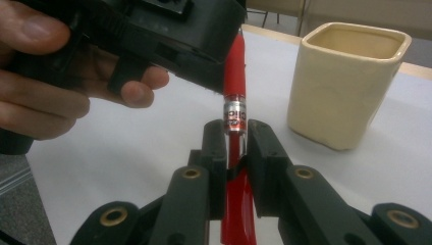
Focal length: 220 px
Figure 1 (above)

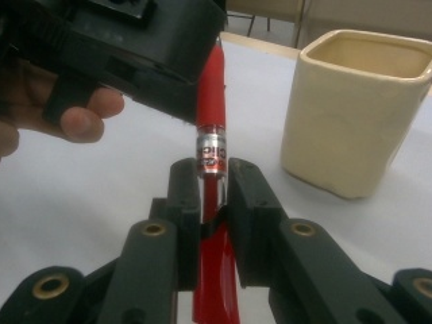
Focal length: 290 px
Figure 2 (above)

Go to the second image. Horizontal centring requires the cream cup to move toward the left.
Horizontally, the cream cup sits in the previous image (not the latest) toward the right.
